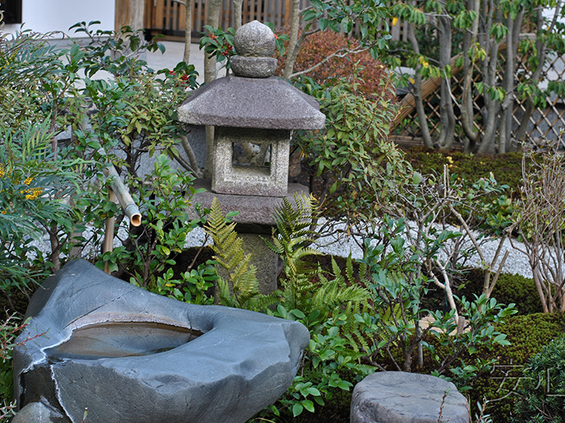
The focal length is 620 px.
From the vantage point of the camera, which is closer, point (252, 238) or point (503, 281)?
point (252, 238)

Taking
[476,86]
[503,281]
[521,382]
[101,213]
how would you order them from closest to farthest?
1. [521,382]
2. [101,213]
3. [503,281]
4. [476,86]

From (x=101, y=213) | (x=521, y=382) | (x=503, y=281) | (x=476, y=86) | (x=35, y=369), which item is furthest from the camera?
(x=476, y=86)

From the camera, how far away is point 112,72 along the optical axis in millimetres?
3899

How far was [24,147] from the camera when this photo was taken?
2.45 meters

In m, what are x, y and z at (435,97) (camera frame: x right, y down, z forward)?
(1.99, -1.48, 8.03)

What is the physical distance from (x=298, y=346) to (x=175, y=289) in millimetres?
827

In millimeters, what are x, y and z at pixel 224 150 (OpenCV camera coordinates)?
(-298, -312, 3162)

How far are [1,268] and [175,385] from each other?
121 cm

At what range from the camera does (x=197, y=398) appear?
6.30 feet

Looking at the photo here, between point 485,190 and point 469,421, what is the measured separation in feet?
4.64

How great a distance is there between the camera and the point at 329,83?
4.24 meters

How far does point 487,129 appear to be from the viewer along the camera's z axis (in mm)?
7232

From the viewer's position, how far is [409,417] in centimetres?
208

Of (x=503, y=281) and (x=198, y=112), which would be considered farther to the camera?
(x=503, y=281)

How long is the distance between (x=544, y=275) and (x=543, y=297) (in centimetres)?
30

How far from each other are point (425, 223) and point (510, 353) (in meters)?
0.76

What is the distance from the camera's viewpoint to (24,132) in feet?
9.08

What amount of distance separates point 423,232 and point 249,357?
1.23 m

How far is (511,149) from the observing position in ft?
25.2

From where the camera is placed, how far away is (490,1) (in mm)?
6640

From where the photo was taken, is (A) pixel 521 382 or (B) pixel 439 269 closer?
(A) pixel 521 382

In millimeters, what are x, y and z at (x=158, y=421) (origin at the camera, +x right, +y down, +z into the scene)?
(-384, 649, 1921)
